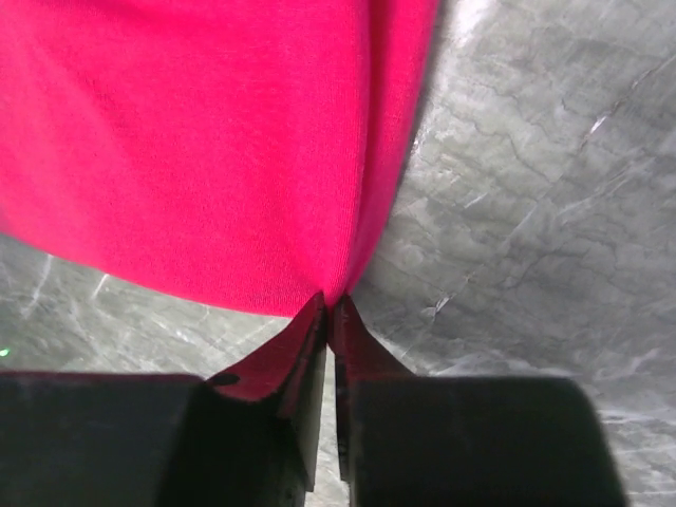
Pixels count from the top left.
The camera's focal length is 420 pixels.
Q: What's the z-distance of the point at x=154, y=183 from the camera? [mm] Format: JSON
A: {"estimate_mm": 149}
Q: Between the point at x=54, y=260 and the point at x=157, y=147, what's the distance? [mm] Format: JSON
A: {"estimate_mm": 127}
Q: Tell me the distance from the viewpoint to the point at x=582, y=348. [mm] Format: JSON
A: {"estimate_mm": 123}
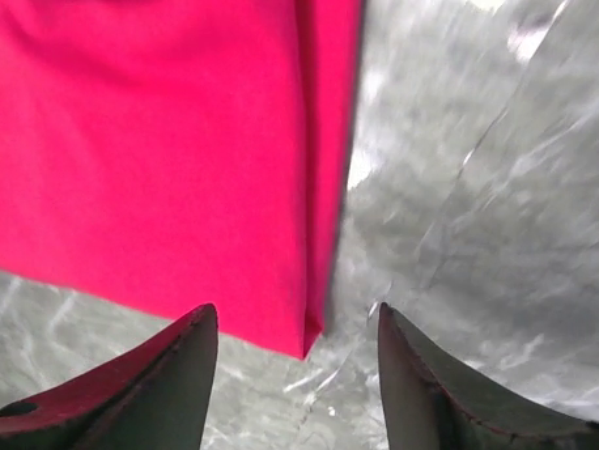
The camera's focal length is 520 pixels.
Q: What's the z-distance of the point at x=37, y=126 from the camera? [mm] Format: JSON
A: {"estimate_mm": 217}
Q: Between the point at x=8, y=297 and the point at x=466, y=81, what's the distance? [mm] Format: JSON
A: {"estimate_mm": 263}
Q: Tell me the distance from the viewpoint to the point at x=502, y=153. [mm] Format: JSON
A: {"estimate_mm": 159}
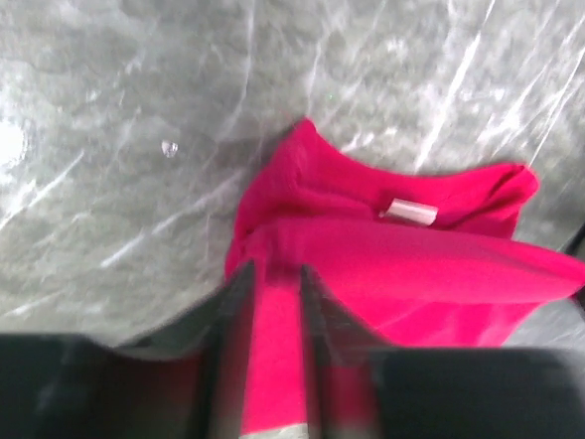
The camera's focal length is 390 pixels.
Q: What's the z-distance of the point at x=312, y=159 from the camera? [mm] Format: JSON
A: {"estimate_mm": 200}
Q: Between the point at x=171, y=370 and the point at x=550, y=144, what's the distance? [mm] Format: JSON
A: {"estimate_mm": 316}
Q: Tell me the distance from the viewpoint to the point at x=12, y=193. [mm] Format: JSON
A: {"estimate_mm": 153}
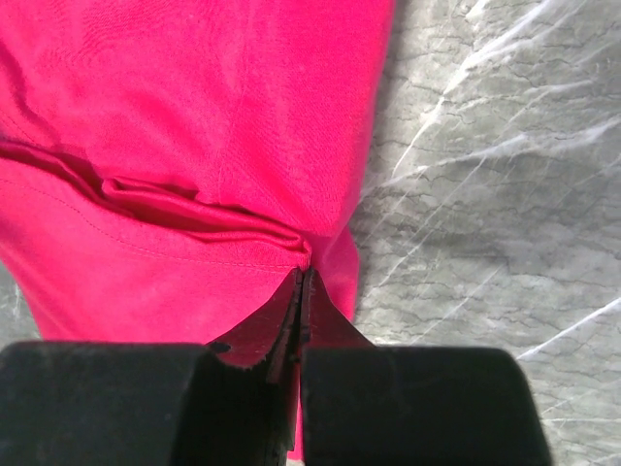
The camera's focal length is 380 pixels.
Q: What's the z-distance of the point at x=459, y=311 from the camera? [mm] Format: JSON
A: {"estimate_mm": 179}
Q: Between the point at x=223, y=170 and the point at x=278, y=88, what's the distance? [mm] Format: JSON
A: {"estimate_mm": 40}
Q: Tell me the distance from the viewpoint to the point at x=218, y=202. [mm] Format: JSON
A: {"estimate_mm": 166}
